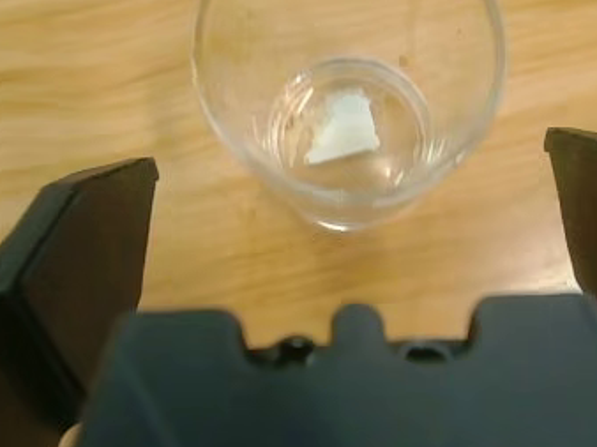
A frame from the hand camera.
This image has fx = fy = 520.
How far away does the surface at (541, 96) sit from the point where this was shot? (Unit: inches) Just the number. 7.6
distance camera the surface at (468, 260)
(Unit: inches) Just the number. 7.5
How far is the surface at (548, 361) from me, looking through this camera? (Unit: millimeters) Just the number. 50
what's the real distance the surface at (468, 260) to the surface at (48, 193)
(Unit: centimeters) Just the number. 14.2
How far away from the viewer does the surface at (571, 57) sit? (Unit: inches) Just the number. 7.6
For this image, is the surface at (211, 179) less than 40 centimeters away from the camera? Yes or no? Yes
